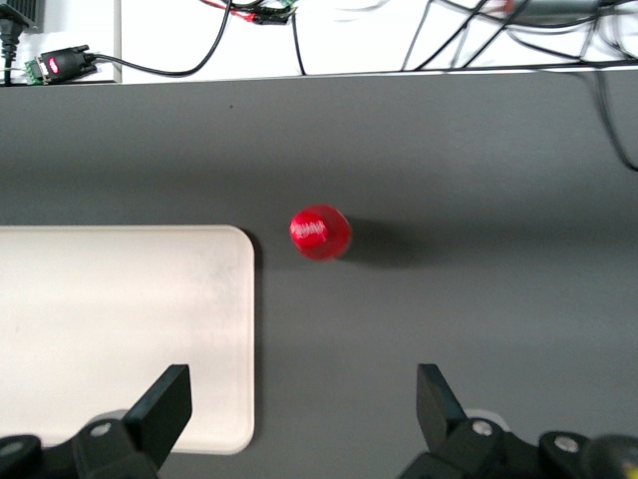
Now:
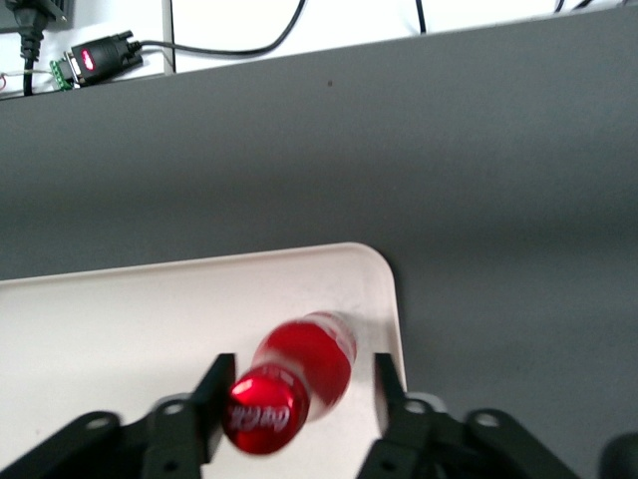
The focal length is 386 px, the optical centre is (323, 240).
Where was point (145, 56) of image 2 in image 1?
[98, 64]
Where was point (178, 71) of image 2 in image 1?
[123, 81]
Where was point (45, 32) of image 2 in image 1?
[20, 36]
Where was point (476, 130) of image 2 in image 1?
[327, 154]
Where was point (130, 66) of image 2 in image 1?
[86, 72]
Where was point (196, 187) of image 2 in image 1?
[131, 173]
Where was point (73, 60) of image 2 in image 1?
[42, 63]
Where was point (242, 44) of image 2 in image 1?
[171, 66]
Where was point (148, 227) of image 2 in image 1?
[95, 199]
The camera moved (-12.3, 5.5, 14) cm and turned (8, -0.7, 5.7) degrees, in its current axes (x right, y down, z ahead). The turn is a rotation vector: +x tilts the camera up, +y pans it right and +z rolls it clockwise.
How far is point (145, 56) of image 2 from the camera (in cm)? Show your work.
Same point in image 1: (98, 64)
Lens distortion: small
With the camera's turn undone = (98, 64) rotated by (-8, 0.7, -5.7) degrees = (102, 148)
Shift in y = 148 - 56 = 92 px
Pixels from centre = 148 - 240 = -92 px
Depth = (focal length × move down - pixels from centre × move ahead) / shift = (386 × 5.5 - (-92) × 14) / 92 = (2123 - (-1288)) / 92 = 3411 / 92 = 37.1 cm
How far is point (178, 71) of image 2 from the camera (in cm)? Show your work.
Same point in image 1: (123, 81)
Lens distortion: small
With the camera's turn undone = (123, 81) rotated by (-8, 0.7, -5.7) degrees = (126, 161)
Shift in y = 161 - 71 = 90 px
Pixels from centre = 161 - 240 = -79 px
Depth = (focal length × move down - pixels from centre × move ahead) / shift = (386 × 5.5 - (-79) × 14) / 90 = (2123 - (-1106)) / 90 = 3229 / 90 = 35.9 cm
